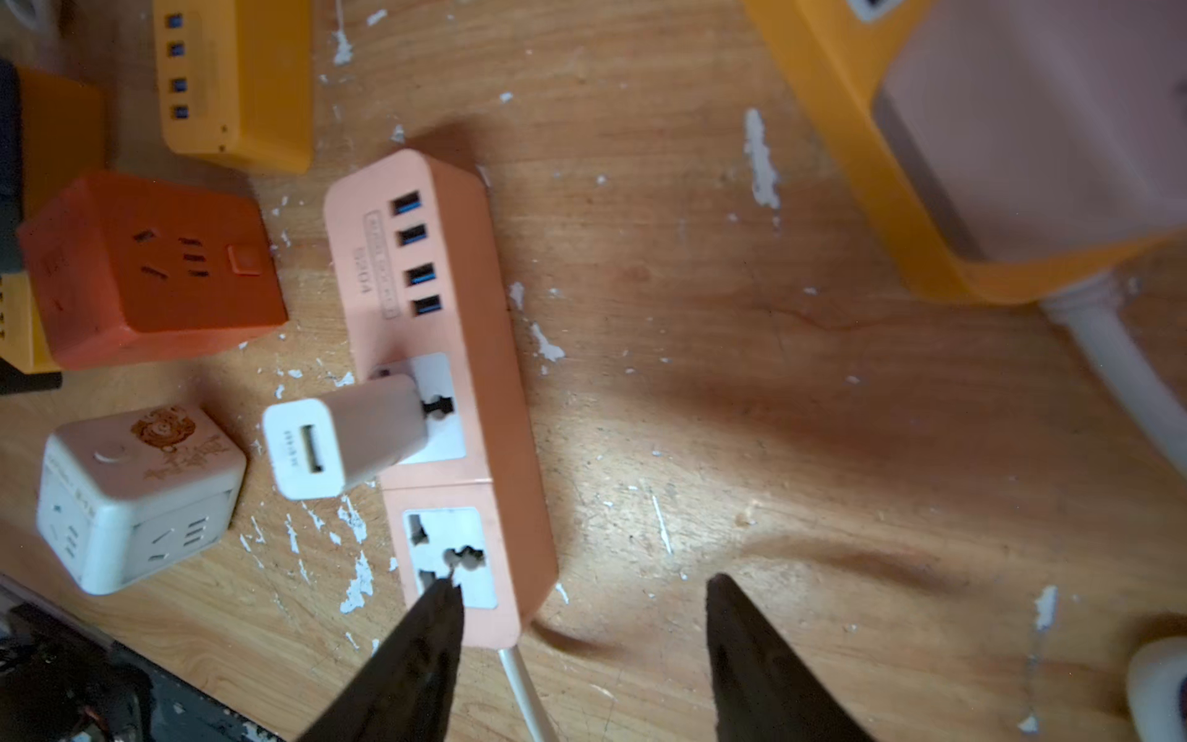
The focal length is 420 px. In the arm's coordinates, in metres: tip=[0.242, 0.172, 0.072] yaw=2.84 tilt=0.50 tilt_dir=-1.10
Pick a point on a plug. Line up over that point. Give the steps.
Plug: pixel (336, 436)
Spot straight below the gripper: (642, 494)
Gap right in the image ≈ -0.071 m
Gap up in the image ≈ 0.029 m
Image right, in the arm's axes = (cos(yaw), sin(yaw)) = (cos(2.84), sin(2.84)) = (-0.955, 0.297)
Image up, in the arm's axes = (-sin(yaw), cos(yaw)) = (-0.297, -0.955)
Move = gap right × image right + gap up × image up = -0.071 × (-0.955, 0.297) + 0.029 × (-0.297, -0.955) = (0.059, -0.049) m
Target = tip + move = (0.242, 0.172) + (0.059, -0.049) = (0.301, 0.123) m
Distance to move = √(0.059² + (-0.049)²) = 0.077 m
Lined up before the move (within 0.02 m)? 0.077 ≥ 0.02, so no
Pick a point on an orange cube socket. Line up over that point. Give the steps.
Orange cube socket: pixel (150, 269)
Spot straight below the gripper: (642, 494)
Gap right in the image ≈ -0.186 m
Gap up in the image ≈ 0.075 m
Image right, in the arm's axes = (cos(yaw), sin(yaw)) = (cos(2.84), sin(2.84)) = (-0.955, 0.297)
Image up, in the arm's axes = (-sin(yaw), cos(yaw)) = (-0.297, -0.955)
Move = gap right × image right + gap up × image up = -0.186 × (-0.955, 0.297) + 0.075 × (-0.297, -0.955) = (0.155, -0.127) m
Target = tip + move = (0.242, 0.172) + (0.155, -0.127) = (0.397, 0.045) m
Distance to move = √(0.155² + (-0.127)²) = 0.200 m
Lined up before the move (within 0.02 m)? 0.200 ≥ 0.02, so no
